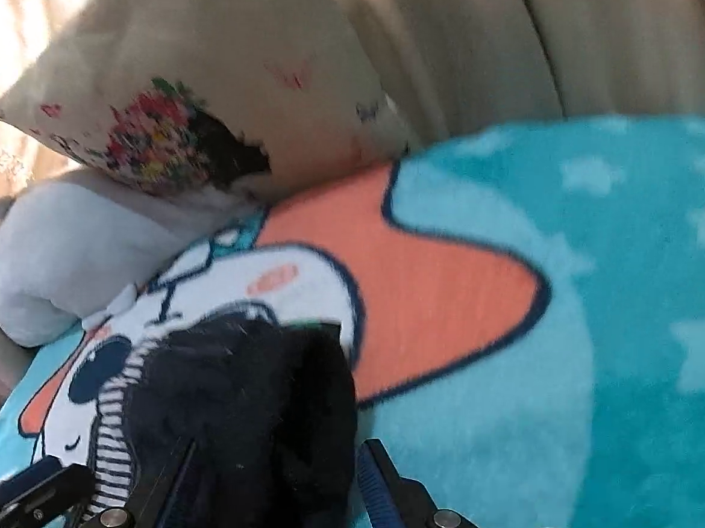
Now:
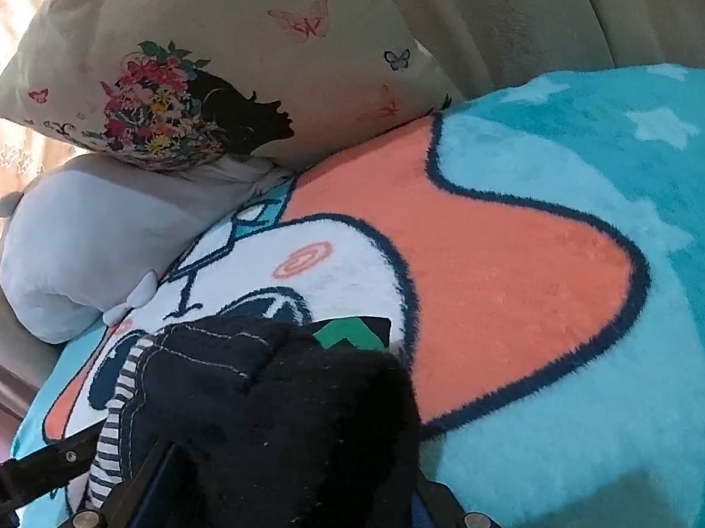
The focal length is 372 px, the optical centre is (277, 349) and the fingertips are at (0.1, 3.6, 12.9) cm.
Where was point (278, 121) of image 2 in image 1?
[259, 159]
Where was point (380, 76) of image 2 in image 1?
[351, 127]
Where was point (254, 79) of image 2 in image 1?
[244, 121]
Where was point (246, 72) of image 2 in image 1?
[239, 114]
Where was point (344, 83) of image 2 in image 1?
[320, 131]
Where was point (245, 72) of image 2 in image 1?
[238, 114]
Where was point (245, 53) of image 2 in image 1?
[240, 98]
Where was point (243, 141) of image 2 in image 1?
[226, 173]
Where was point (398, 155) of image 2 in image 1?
[359, 194]
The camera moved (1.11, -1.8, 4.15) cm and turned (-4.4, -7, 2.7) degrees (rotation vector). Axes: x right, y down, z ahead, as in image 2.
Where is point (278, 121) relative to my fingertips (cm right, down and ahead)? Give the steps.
In image 1: (259, 159)
Lens distortion: too large to triangulate
Estimated depth: about 25.1 cm
Right of the camera: about 0.0 cm
Down from the camera: about -17.9 cm
Offset = (right, down, depth) - fingertips = (0.0, -17.9, 25.1) - (0.1, 3.6, 12.9) = (-0.1, -21.5, 12.2) cm
Would closing now pinch that exact spot? no
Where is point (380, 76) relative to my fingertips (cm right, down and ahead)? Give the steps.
In image 1: (351, 127)
Lens distortion: too large to triangulate
Estimated depth: about 21.0 cm
Right of the camera: about 7.5 cm
Down from the camera: about -20.0 cm
Offset = (right, down, depth) - fingertips = (7.5, -20.0, 21.0) - (0.1, 3.6, 12.9) = (7.4, -23.6, 8.1) cm
Would closing now pinch that exact spot? no
